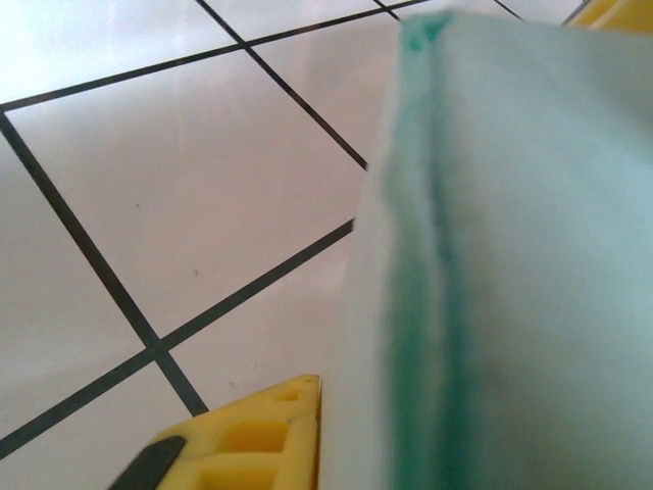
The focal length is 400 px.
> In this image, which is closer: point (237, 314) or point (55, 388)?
The closer one is point (55, 388).
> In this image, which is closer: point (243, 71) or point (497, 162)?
The closer one is point (497, 162).
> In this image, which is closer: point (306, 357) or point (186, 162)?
The closer one is point (306, 357).
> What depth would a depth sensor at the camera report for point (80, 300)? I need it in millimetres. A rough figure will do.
Approximately 108 millimeters.
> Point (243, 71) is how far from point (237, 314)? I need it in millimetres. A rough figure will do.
I get 111 millimeters.
